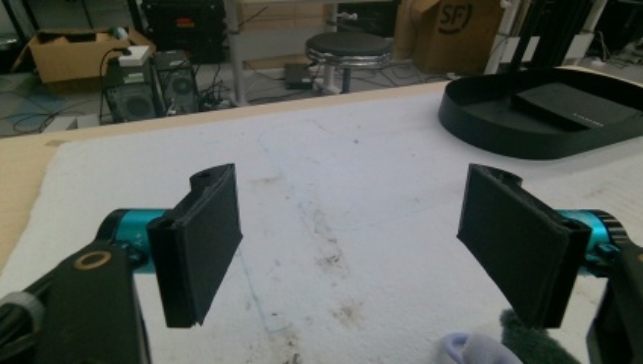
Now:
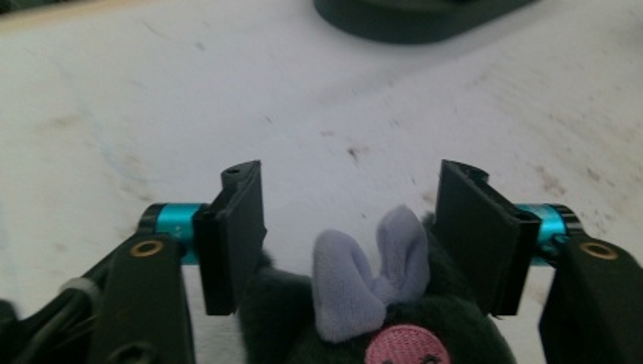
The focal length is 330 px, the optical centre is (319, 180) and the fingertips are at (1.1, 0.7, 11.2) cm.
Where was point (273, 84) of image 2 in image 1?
[416, 175]
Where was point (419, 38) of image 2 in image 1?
[534, 155]
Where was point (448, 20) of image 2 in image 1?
[560, 143]
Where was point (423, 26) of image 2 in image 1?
[539, 145]
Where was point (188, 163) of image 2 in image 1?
[360, 221]
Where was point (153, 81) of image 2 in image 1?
[327, 161]
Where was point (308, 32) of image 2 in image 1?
[438, 141]
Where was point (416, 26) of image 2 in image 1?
[532, 145]
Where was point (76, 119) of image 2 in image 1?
[277, 180]
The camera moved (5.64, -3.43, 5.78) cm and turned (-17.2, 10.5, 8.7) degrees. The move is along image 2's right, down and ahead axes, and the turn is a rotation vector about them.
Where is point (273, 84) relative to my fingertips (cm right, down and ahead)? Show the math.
In image 1: (416, 175)
Lens distortion: small
Corrected for the turn = (416, 175) rotated by (17.2, -10.5, -8.7) degrees = (347, 64)
Parallax in x = 347 - 273 = 74 px
Pixels from centre = 347 - 319 = 28 px
Depth = (focal length * move right - pixels from centre * move ahead) / parallax = (330 * 5.64 - 28 * 5.78) / 74 = (1861.2 - 161.84) / 74 = 1699.36 / 74 = 23.0 cm
Right of the camera = (x - centre x) * depth / focal length = (273 - 319) * 23.0 / 330 = -3.2 cm
Down from the camera = (y - centre y) * depth / focal length = (84 - 180) * 23.0 / 330 = -6.7 cm
From the fingertips = (right, down, depth) - fingertips = (-3.2, -6.7, 23.0) - (1.1, 0.7, 11.2) = (-4.3, -7.4, 11.8) cm
Would closing now pinch that exact spot? no
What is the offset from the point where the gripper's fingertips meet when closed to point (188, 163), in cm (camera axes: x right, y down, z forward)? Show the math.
In image 1: (360, 221)
Lens distortion: small
Corrected for the turn = (360, 221) rotated by (17.2, -10.5, -8.7) degrees = (297, 119)
Parallax in x = 297 - 188 = 109 px
Pixels from centre = 297 - 319 = -22 px
Depth = (focal length * move right - pixels from centre * move ahead) / parallax = (330 * 5.64 - (-22) * 5.78) / 109 = (1861.2 - (-127.16)) / 109 = 1988.36 / 109 = 18.2 cm
Right of the camera = (x - centre x) * depth / focal length = (188 - 319) * 18.2 / 330 = -7.2 cm
Down from the camera = (y - centre y) * depth / focal length = (163 - 180) * 18.2 / 330 = -0.9 cm
From the fingertips = (right, down, depth) - fingertips = (-7.2, -0.9, 18.2) - (1.1, 0.7, 11.2) = (-8.3, -1.6, 7.0) cm
Would closing now pinch that exact spot? no
